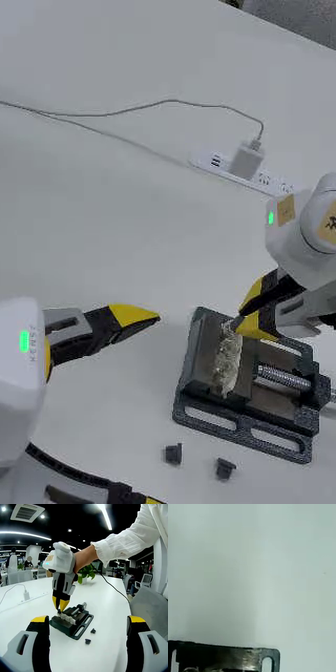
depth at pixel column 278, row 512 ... 10.9 in
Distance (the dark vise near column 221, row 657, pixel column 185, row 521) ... 8.8 in
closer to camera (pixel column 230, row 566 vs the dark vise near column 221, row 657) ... The dark vise near column 221, row 657
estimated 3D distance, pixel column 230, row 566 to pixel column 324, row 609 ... 5.6 in
